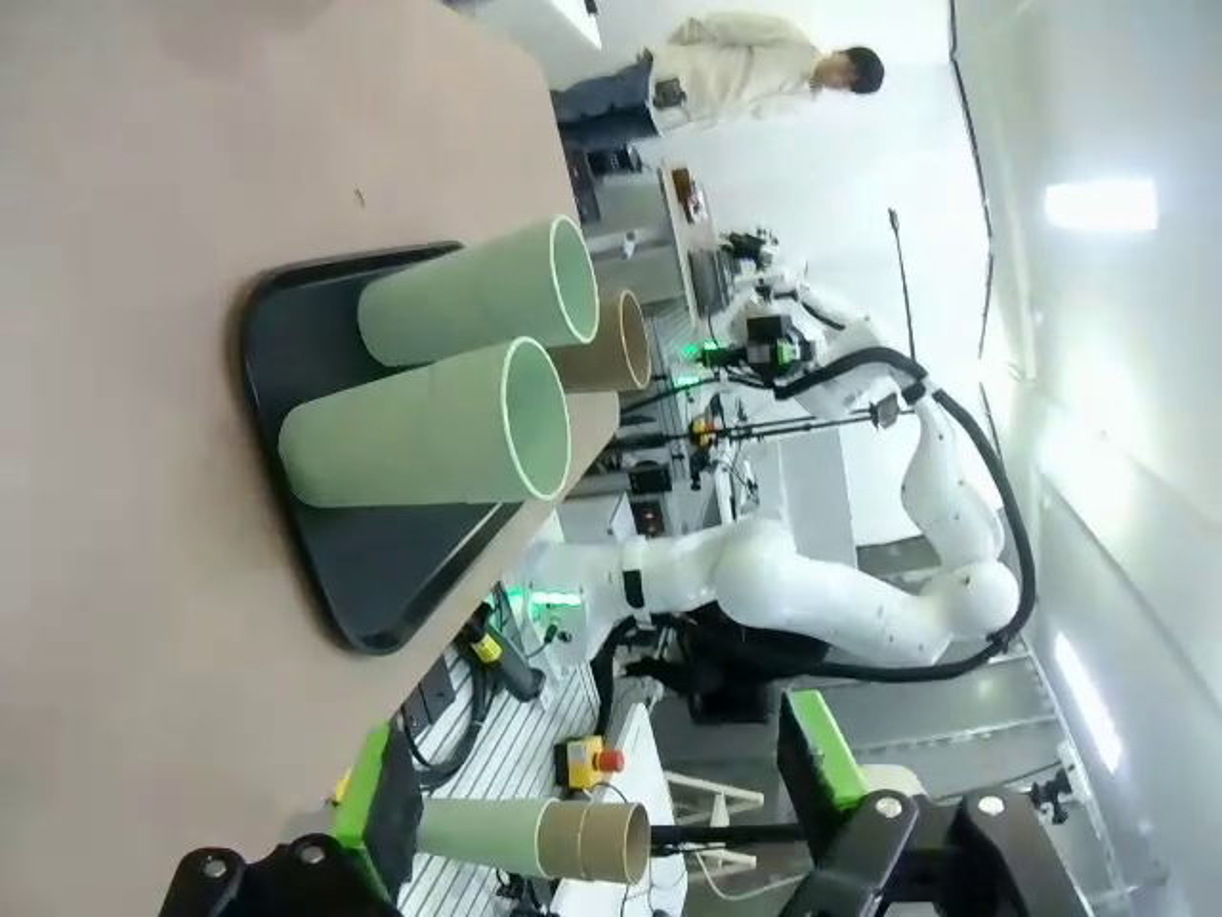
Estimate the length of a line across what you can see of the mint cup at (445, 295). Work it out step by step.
Actual span ~ 16.9 cm
Endpoints: (359, 306), (592, 277)
Span in the image = sqrt((592 - 359)**2 + (306 - 277)**2) = 235 px
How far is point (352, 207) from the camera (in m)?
0.47
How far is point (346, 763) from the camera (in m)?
0.40
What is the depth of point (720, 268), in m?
2.37
